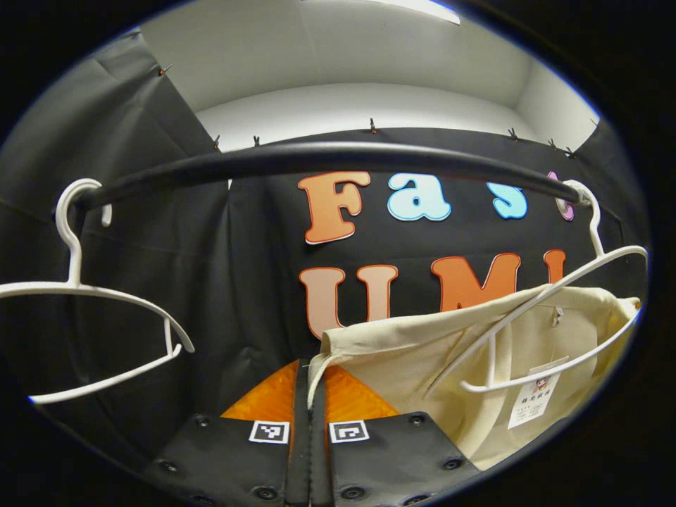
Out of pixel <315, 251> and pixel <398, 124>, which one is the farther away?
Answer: pixel <398, 124>
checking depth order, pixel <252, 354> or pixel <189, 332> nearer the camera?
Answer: pixel <189, 332>
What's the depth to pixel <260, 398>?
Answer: approx. 8.1 cm
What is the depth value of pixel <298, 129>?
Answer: approx. 112.7 cm
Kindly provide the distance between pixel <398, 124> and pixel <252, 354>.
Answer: approx. 151.1 cm
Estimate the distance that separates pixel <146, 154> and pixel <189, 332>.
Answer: approx. 61.3 cm
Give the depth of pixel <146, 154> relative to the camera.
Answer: approx. 39.3 cm
